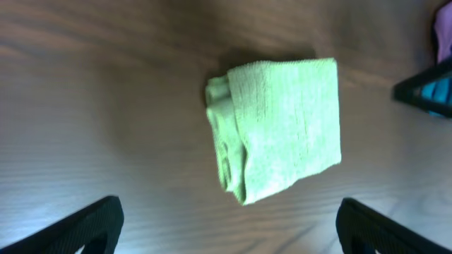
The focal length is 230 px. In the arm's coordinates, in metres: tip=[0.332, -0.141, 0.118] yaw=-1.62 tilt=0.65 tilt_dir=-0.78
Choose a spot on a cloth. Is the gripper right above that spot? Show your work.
Cloth: at (273, 99)
Going straight down, the gripper lands at: (164, 165)
Gap right in the picture ~ 0.090 m
Gap up in the picture ~ 0.061 m
Picture right, in the arm's axes = (cos(yaw), sin(yaw)) = (cos(-1.62), sin(-1.62)) = (-0.049, -0.999)
Picture up, in the arm's axes = (-sin(yaw), cos(yaw)) = (0.999, -0.049)
Move = gap right * picture right + gap up * picture up = 0.090 * (-0.049, -0.999) + 0.061 * (0.999, -0.049) = (0.057, -0.093) m
Goal = tip + move = (0.332, -0.141) + (0.057, -0.093) = (0.389, -0.234) m
Length of the move = sqrt(0.057**2 + (-0.093)**2) = 0.109 m
Lined up (within 0.02 m)? 0.109 >= 0.02, so no
